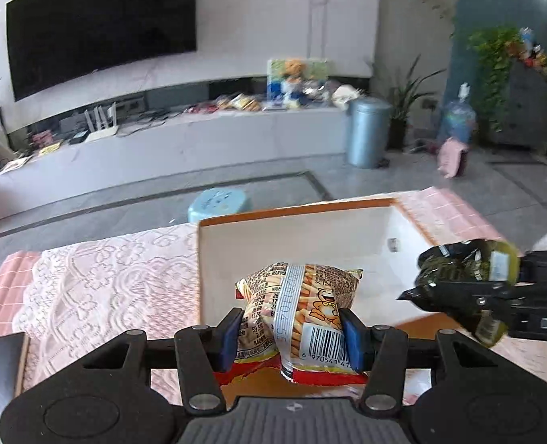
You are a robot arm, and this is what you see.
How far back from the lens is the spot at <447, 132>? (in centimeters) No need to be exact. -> 207 cm
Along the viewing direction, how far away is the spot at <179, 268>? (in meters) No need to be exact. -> 0.48 m
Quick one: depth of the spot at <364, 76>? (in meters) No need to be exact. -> 1.85 m
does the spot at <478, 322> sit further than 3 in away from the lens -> yep
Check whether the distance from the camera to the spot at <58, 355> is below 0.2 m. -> nope
